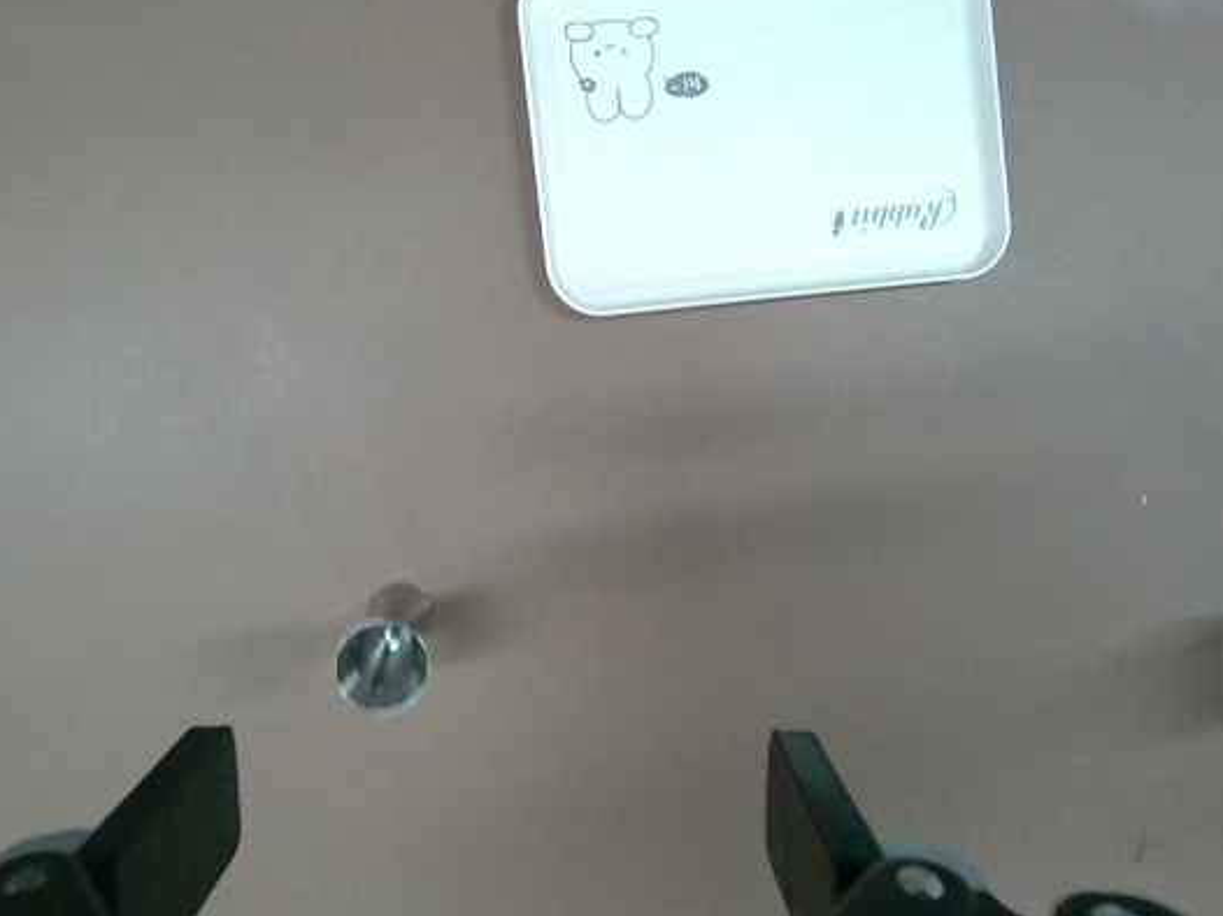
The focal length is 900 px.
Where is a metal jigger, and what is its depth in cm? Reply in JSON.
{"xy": [382, 666], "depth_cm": 47.0}
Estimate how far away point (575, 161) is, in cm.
56.3
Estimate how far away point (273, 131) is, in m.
0.546
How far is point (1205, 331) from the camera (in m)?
0.619
